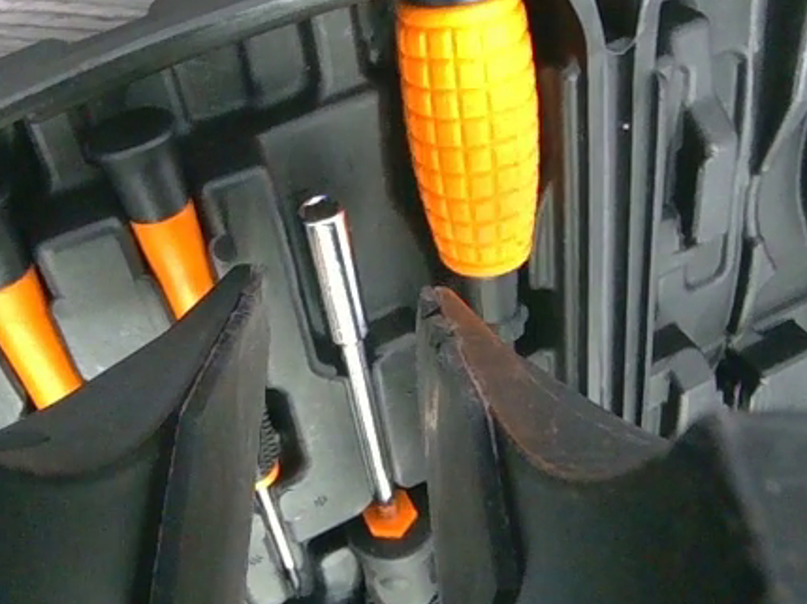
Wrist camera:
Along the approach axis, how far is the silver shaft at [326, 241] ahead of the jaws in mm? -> 12 mm
